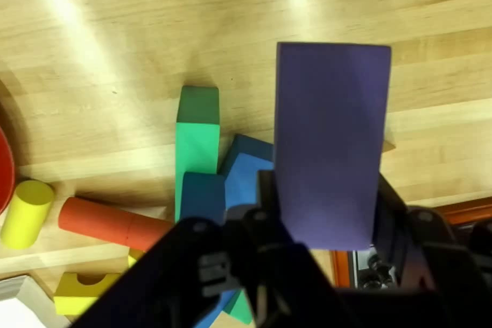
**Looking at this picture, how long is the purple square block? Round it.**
3in

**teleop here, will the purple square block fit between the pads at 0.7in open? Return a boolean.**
false

